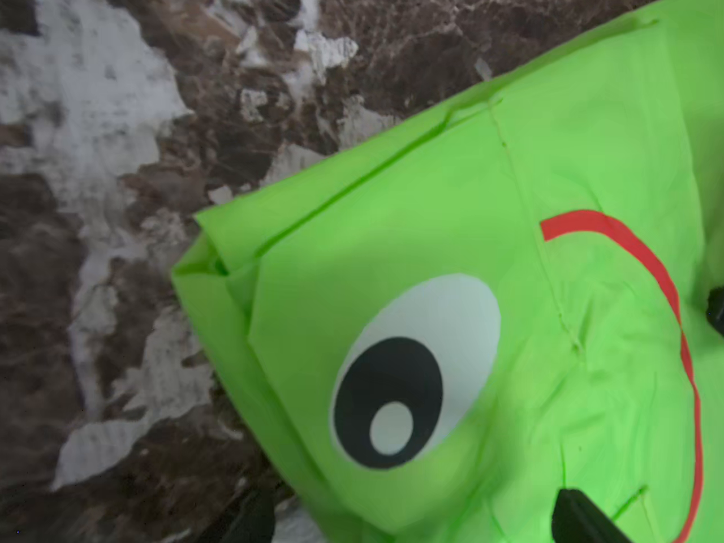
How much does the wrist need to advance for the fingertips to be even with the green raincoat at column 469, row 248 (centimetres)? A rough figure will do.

4

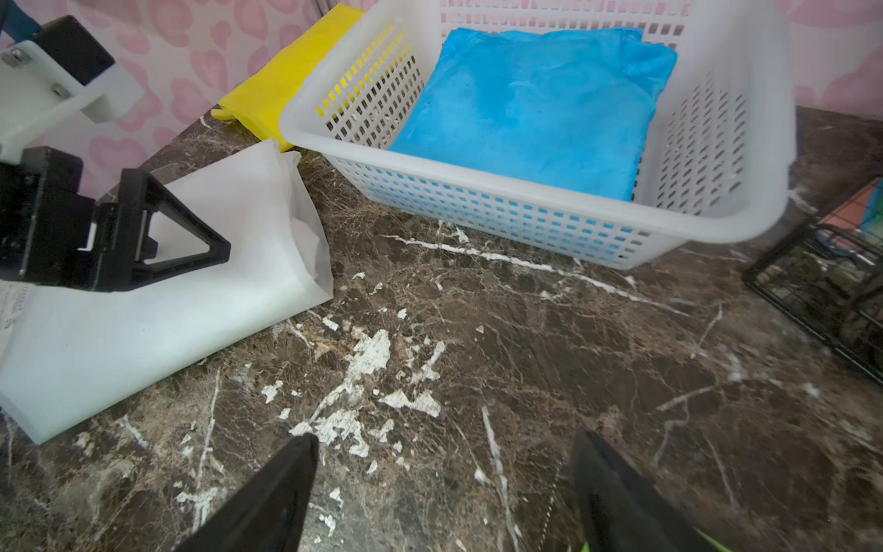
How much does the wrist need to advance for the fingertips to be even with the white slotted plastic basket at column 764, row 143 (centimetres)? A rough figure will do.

13

